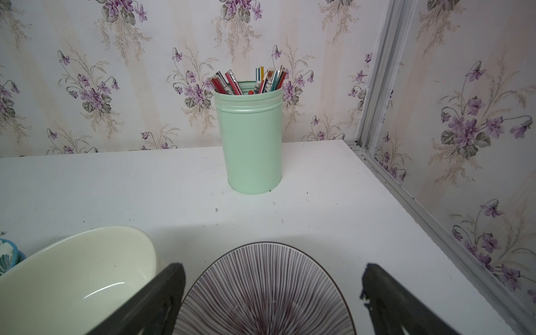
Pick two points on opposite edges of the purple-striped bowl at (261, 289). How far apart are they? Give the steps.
Physical size: about 10.6 cm
Edges: (190, 288), (338, 288)
Size in pixels = 338 - 190 = 148 px
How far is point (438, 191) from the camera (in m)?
0.34
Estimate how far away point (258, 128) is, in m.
0.27
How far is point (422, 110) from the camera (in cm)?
36.5
